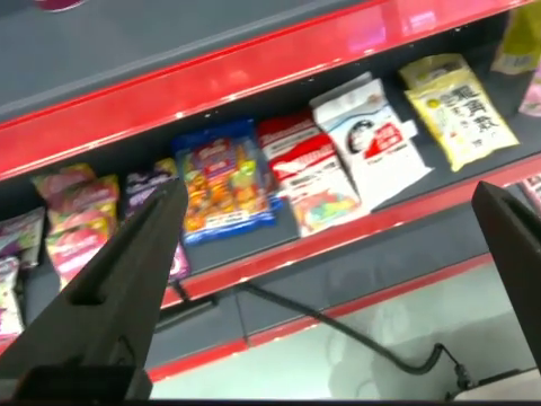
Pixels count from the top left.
depth from camera for the spot at pixel x=224, y=367
I need it in mm.
=> around 1025 millimetres
Need depth of the spot at pixel x=223, y=196 from the camera. I need it in mm.
=> around 667 millimetres
What's the range from the camera to the spot at pixel x=154, y=23? I need it in mm.
=> around 311 millimetres
Of the spot at pixel x=255, y=254 and the spot at pixel x=244, y=386, which sits deeper in the scene?
=> the spot at pixel x=244, y=386
Camera distance of the spot at pixel x=273, y=146? I need it in mm.
=> around 718 millimetres
The spot at pixel x=434, y=174 is less than 840 millimetres from camera, true?
=> yep
Estimate the real-world distance between the spot at pixel x=244, y=386 and the spot at pixel x=255, y=254. I need it in mm.
=> around 549 millimetres
